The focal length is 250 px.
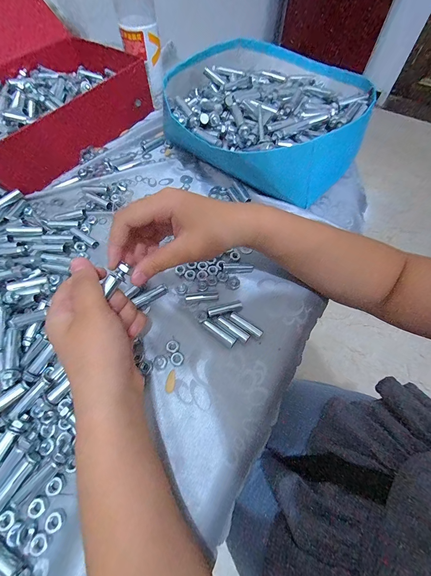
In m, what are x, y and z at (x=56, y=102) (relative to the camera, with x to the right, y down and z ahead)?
(-0.237, -0.277, 0.379)

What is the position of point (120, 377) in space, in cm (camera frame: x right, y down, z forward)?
(-6.5, 6.1, 17.3)

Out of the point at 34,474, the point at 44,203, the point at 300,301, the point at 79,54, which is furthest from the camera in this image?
the point at 79,54

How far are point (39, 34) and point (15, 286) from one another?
0.48m

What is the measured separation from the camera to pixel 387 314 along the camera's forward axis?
29.2cm

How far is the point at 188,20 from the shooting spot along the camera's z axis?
42.96 inches

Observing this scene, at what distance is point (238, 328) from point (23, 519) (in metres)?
0.23

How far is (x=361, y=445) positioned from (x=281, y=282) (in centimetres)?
25.3

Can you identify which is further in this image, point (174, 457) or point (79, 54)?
point (79, 54)

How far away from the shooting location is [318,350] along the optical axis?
105.2cm

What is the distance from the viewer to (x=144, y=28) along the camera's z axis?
0.42m

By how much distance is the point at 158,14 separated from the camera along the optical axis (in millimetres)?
1089

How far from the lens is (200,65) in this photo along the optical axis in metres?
0.40

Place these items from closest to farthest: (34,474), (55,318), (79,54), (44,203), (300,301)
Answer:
(55,318) < (34,474) < (300,301) < (44,203) < (79,54)

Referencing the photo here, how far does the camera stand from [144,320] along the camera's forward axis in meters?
0.23

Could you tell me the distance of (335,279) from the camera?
28.0 centimetres

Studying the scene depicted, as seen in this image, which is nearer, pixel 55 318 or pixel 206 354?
pixel 55 318

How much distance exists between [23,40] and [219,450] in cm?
70.6

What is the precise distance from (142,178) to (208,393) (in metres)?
0.32

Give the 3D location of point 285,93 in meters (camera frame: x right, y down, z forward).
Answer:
(0.098, -0.271, 0.354)

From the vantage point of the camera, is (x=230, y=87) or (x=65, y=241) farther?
(x=230, y=87)

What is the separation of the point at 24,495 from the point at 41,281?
0.666 ft

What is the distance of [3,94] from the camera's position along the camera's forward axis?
0.38 m
